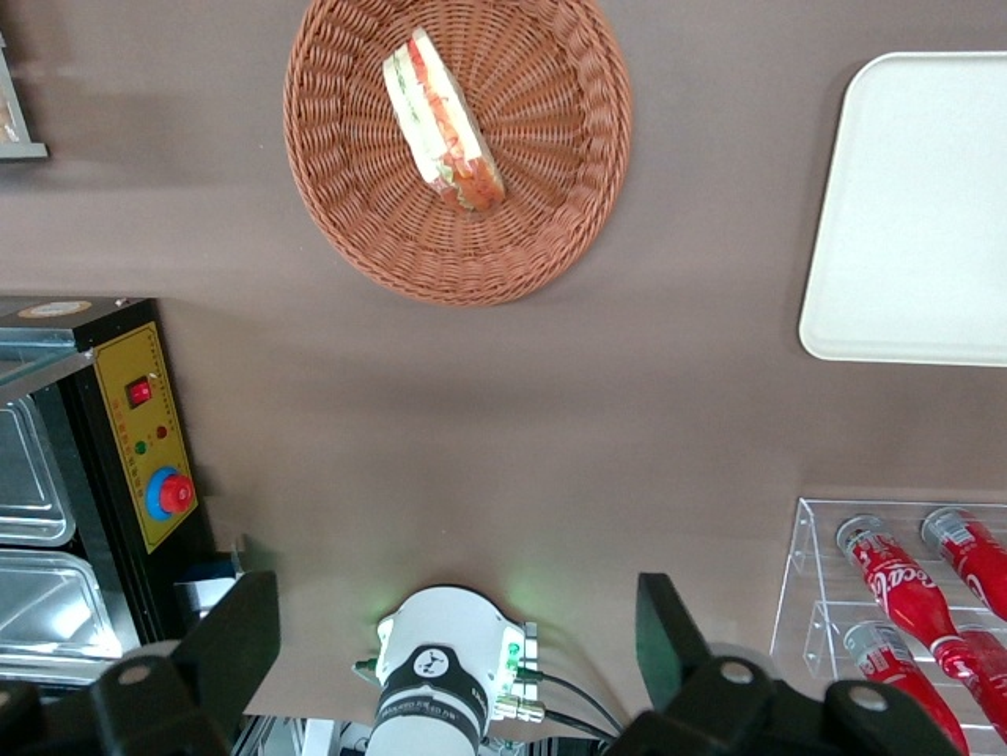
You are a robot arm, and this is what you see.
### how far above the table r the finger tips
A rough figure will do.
around 18 inches

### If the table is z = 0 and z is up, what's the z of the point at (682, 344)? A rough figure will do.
around 0 inches

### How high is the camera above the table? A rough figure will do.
around 23 inches

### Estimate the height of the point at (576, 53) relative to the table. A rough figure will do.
around 1 inch

